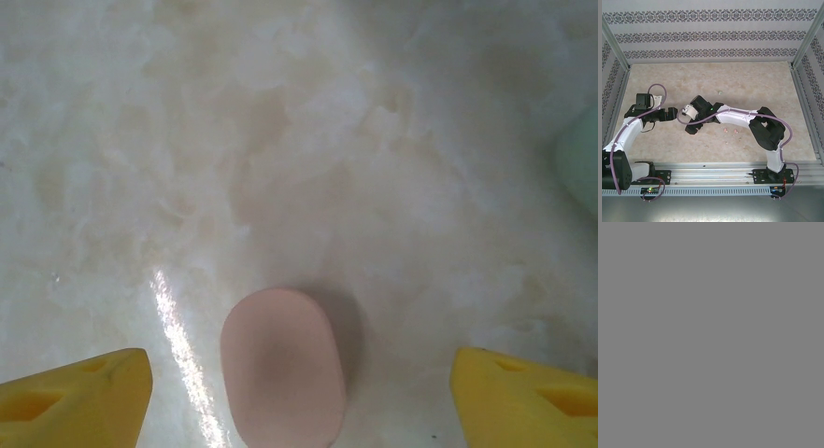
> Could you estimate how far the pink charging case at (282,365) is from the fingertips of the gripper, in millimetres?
35
